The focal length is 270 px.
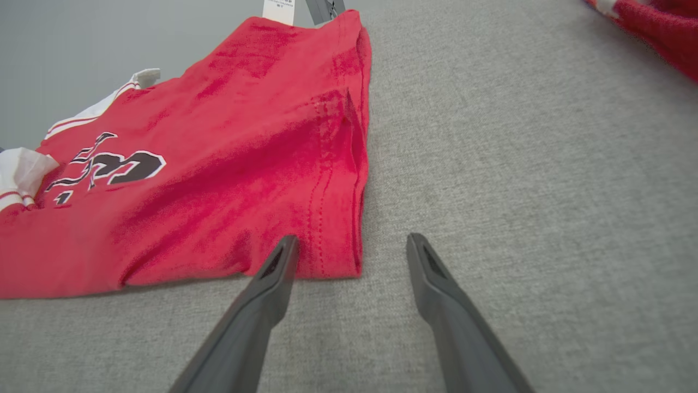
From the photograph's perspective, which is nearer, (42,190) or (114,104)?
(42,190)

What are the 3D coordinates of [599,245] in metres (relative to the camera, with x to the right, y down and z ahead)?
(0.085, 0.009, 0.088)

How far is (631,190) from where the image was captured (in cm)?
9.3

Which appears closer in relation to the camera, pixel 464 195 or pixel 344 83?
pixel 464 195

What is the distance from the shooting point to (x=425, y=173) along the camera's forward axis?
119 mm

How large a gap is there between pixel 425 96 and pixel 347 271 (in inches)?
4.17

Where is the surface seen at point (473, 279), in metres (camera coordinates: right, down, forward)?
(0.044, 0.021, 0.093)

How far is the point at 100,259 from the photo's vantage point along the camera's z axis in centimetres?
13.3

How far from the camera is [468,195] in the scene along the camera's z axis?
0.11 m

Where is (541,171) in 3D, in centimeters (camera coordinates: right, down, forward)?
(7.7, -1.8, 10.6)

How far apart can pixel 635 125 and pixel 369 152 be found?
0.11 metres

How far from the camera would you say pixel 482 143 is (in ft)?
0.39

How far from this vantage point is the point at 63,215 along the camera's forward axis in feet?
0.57

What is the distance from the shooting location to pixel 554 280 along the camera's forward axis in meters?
0.09

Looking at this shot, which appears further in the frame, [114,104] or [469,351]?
[114,104]

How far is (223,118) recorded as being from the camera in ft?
0.62

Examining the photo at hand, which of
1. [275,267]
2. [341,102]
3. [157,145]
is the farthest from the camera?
[157,145]

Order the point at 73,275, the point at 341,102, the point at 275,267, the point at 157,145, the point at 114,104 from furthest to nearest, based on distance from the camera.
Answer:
the point at 114,104 → the point at 157,145 → the point at 73,275 → the point at 341,102 → the point at 275,267

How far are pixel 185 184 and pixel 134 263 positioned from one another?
46 mm

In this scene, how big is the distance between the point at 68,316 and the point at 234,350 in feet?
0.48

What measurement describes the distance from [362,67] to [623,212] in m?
0.16

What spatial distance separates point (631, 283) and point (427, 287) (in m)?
0.07

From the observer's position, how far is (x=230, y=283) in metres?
0.12
